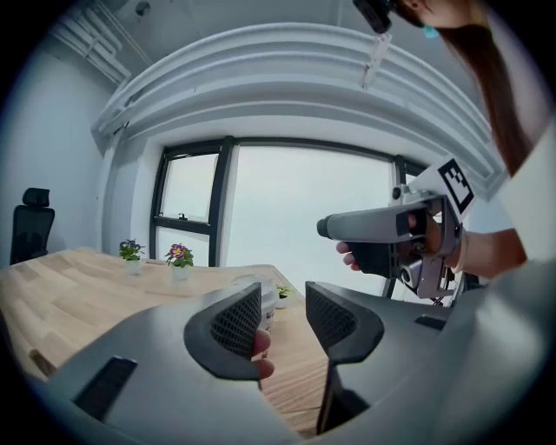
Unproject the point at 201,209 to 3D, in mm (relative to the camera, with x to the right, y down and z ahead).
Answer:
(-781, -112, 1187)

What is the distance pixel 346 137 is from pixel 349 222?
3.974 feet

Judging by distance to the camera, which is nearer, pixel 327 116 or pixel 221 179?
pixel 327 116

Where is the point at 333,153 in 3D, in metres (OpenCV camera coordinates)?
(0.487, -0.622, 1.090)

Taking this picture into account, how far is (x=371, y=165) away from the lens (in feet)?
3.470

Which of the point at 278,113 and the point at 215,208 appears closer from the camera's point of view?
the point at 278,113

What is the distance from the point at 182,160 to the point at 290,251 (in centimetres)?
153.8

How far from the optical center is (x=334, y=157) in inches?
42.93

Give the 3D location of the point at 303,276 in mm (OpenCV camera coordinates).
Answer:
(207, 509, 1112)

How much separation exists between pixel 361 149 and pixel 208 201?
154.9 cm

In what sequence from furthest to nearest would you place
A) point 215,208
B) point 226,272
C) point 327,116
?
point 215,208
point 327,116
point 226,272

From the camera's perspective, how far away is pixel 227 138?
1.089 meters

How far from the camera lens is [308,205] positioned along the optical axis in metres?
1.110

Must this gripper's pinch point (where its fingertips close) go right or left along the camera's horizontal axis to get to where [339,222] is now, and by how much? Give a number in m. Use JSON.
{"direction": "right", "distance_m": 0.041}

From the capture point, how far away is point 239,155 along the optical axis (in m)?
1.167

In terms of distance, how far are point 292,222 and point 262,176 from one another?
0.494 meters

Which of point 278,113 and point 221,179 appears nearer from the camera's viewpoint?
point 278,113

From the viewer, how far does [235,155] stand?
1.153 m

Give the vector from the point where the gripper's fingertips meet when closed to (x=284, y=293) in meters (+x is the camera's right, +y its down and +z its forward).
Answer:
(0.005, 0.183, 0.281)

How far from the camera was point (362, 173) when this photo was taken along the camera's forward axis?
3.500ft

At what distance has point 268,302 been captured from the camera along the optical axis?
16.7cm

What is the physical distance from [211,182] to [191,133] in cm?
55.0

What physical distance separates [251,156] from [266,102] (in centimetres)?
49.7

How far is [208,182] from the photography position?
117.2 cm

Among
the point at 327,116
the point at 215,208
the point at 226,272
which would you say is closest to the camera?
the point at 226,272

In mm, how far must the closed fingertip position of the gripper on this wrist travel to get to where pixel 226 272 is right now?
619

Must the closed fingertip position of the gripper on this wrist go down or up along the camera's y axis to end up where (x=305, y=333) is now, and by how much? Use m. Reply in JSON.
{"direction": "down", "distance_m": 0.242}
